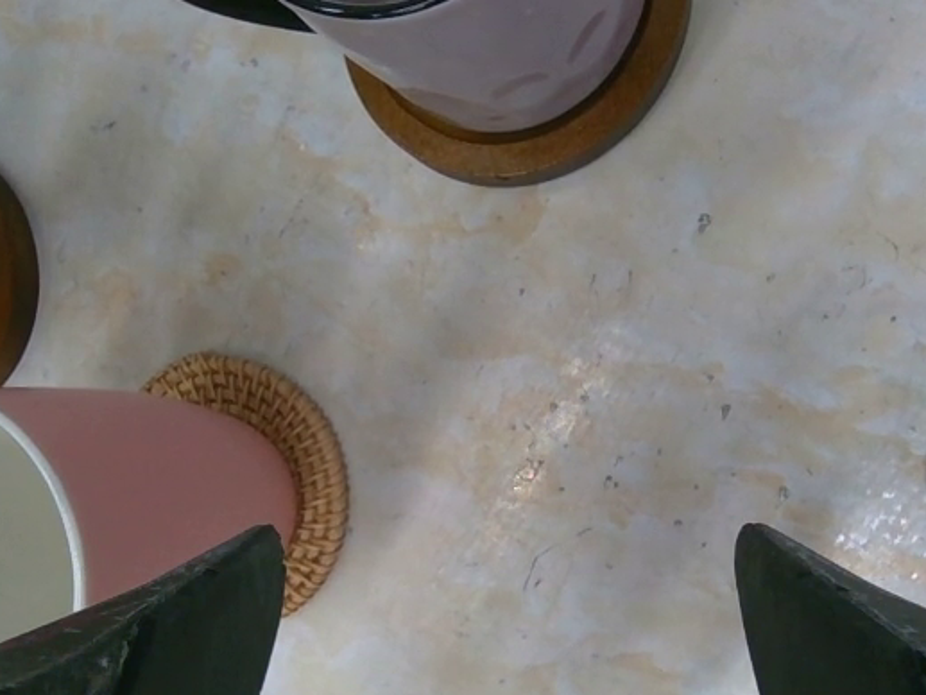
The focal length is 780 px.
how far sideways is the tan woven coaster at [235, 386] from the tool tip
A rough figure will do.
The arm's lateral step to align the jaws with the tan woven coaster at [235, 386] is 99mm left.

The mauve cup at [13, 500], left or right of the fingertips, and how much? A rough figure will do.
I need to move sideways to line up with the mauve cup at [13, 500], and the move is 142mm left.

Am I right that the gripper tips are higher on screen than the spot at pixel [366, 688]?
Yes.

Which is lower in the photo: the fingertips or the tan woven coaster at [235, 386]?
The fingertips are lower in the photo.

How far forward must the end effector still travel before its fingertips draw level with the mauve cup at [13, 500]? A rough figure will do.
Looking down the gripper's axis, the fingertips are behind the mauve cup at [13, 500] by 46mm.

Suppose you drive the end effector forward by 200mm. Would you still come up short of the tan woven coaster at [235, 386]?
no

